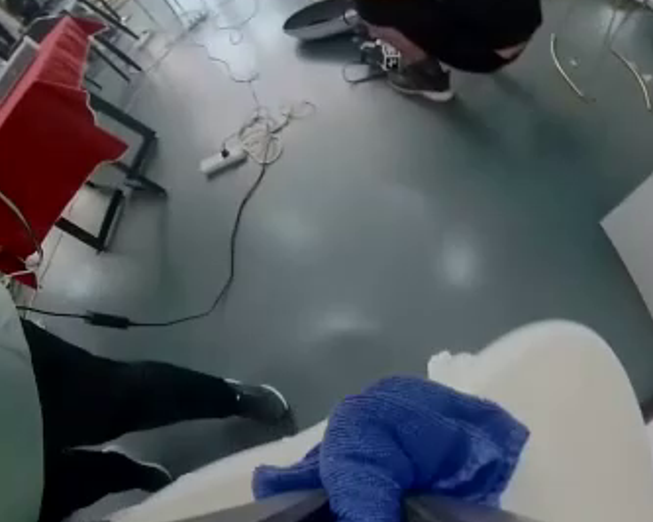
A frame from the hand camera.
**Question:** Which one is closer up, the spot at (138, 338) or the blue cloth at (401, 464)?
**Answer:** blue cloth at (401, 464)

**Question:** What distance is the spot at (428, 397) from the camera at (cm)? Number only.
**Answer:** 9.7

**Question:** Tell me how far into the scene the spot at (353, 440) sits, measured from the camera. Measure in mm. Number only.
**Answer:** 89

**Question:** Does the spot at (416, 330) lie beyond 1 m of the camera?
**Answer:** Nope.

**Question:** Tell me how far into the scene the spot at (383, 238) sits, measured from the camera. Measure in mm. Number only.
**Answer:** 1001

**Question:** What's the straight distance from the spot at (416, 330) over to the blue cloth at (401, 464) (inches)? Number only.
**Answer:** 33.0

